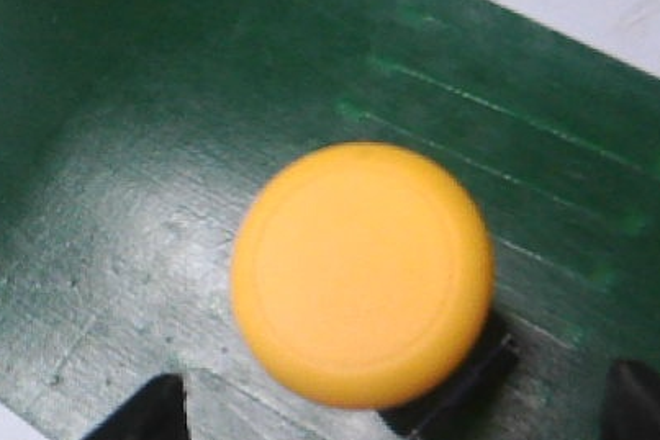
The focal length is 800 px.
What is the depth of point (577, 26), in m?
0.277
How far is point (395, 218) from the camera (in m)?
0.122
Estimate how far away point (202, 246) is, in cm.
19.4
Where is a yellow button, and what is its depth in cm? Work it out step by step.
Position in the image: (366, 265)
Edges: (361, 143), (361, 408)
Size in pixels = 408 - 143 = 265 px
Actual size ≈ 4.2 cm
Distance from the camera = focal length * actual size / size in pixels = 800 * 4.2 / 265 = 12.7 cm
